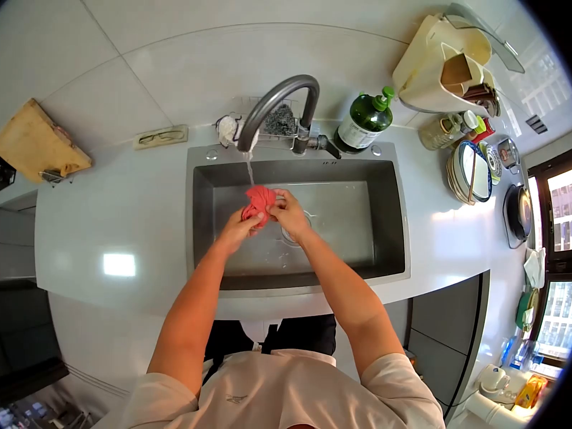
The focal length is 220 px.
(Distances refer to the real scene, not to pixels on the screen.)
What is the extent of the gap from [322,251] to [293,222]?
99mm

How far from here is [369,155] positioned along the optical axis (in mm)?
645

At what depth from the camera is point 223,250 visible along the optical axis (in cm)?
47.7

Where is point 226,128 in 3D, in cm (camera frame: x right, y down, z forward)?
(-13.6, -20.3, 47.6)

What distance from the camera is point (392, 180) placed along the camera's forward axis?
25.66 inches

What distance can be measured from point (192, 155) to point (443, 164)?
0.887 meters

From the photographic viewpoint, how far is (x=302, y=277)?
29.88 inches

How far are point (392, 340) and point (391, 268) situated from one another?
35.4 cm

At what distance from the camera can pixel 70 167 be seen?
18.53 inches

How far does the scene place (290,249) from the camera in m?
0.784

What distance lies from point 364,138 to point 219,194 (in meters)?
0.544

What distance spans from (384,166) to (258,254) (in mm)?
536

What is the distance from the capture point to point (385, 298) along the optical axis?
1231 mm

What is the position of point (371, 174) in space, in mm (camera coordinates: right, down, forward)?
(319, -148, 764)

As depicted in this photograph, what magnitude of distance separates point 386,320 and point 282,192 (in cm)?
39.5

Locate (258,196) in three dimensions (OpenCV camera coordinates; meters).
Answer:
(-0.071, -0.045, 0.558)

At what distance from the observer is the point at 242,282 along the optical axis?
0.734m

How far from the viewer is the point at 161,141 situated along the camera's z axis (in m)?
0.569
